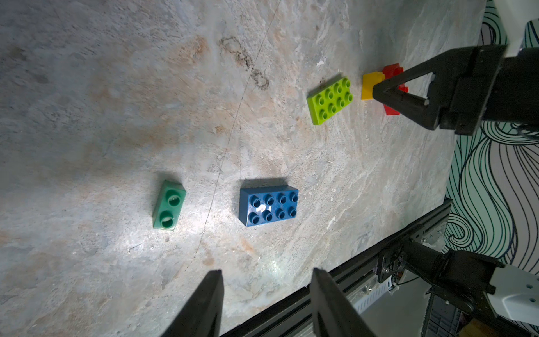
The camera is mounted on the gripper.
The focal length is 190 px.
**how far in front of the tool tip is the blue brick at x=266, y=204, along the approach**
9.2 centimetres

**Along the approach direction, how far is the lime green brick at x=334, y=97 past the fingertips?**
17.4 centimetres

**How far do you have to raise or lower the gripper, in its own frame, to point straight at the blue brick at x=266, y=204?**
2.4 centimetres down

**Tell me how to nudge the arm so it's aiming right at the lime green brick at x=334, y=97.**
8.0 centimetres to the right / 6.0 centimetres up

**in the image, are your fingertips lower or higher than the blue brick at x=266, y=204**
lower

